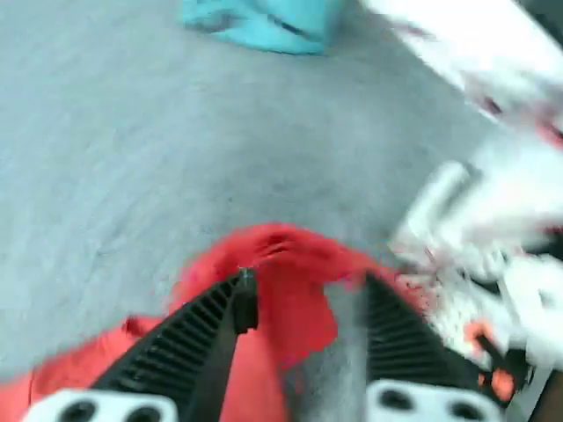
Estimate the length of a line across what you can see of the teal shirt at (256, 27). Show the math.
Real size ≈ 14.3 cm
Edges: (187, 27), (331, 27)
Size in pixels = 331 - 187 = 144 px
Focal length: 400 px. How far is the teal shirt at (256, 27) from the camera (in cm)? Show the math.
Distance from the camera = focal length × real size / size in pixels = 400 × 14.3 / 144 = 39.7 cm
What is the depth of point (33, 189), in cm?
35.7
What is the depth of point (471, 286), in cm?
29.8
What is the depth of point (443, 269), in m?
0.31
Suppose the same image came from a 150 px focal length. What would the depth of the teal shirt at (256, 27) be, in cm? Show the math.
Distance from the camera = focal length × real size / size in pixels = 150 × 14.3 / 144 = 14.9 cm
